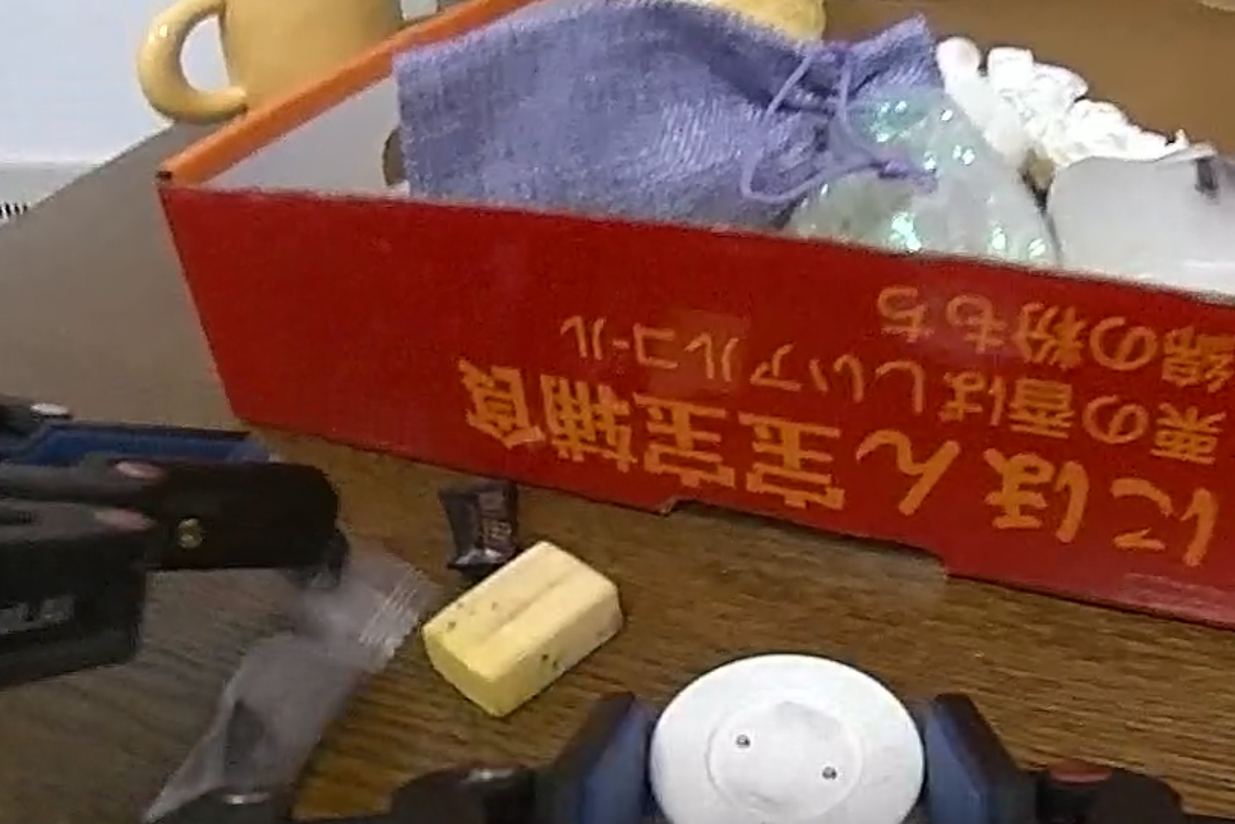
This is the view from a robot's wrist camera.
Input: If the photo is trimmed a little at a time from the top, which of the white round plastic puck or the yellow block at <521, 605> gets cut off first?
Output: the yellow block
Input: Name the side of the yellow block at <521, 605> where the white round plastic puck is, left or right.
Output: right
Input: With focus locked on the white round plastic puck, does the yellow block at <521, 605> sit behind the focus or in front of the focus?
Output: behind the focus
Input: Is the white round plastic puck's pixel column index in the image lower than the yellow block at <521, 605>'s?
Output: no
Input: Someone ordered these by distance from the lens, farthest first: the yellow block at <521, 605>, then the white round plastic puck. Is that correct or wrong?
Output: correct
